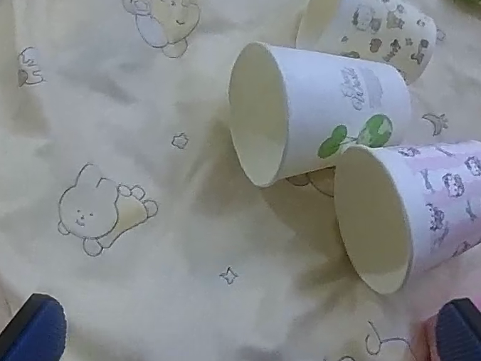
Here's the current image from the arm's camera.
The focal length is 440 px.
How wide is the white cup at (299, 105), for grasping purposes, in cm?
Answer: 5.6
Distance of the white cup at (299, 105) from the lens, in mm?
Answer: 187
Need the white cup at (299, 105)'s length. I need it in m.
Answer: 0.095
